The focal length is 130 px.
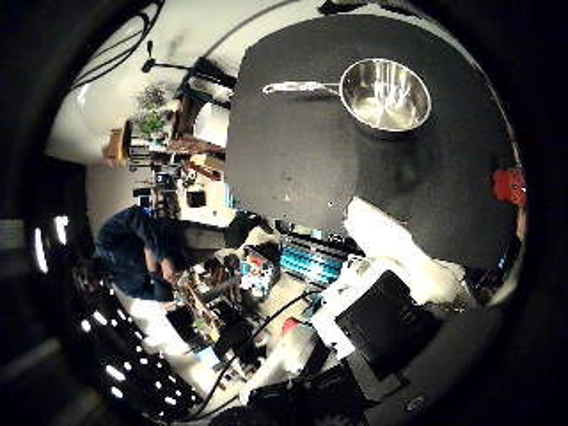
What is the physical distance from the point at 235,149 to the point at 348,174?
17.22 inches

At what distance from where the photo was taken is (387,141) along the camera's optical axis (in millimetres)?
233

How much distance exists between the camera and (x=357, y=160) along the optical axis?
280 mm

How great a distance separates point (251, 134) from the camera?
454mm

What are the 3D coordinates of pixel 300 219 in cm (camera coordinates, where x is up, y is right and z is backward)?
(-2.4, 5.1, -38.0)

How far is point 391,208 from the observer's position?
25.0 centimetres

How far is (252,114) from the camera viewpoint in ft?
1.451

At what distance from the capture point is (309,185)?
1.162ft

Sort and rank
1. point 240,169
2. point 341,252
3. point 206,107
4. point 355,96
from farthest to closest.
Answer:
point 206,107
point 240,169
point 341,252
point 355,96

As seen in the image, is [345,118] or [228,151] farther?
[228,151]

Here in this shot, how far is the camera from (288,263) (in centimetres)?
54.4

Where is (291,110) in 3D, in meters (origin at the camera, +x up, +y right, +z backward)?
(0.300, 0.028, -0.355)

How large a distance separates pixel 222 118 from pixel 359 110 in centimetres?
94.8

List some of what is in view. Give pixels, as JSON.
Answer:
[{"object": "steel saucepan", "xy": [387, 93]}]

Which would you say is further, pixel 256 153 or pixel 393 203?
pixel 256 153

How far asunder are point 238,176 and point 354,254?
492mm

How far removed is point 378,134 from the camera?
208 mm

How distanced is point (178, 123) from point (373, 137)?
4.509 feet
